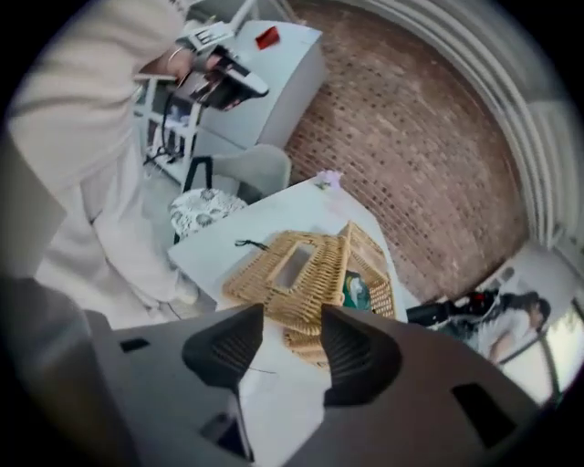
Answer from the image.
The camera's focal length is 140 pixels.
Query: So how far away from us is point (239, 235) in this picture? No need to be exact.
Result: 26 centimetres
Query: please estimate depth for point (398, 233)
No need to be exact.
Result: 128 centimetres
Query: Which is the closer of the two, point (185, 263) or point (236, 170)?
Result: point (185, 263)
Query: quick q: point (299, 121) under 48 centimetres from the cam?
Result: no
Query: Please give distance of point (299, 121) from point (385, 159). No need to be exact.
Result: 85 centimetres
Query: Distance of point (349, 142) from the lens? No need to be exact.
Result: 104 centimetres
Query: Depth estimate for point (385, 159), please. No need to be exact.
Result: 100 centimetres
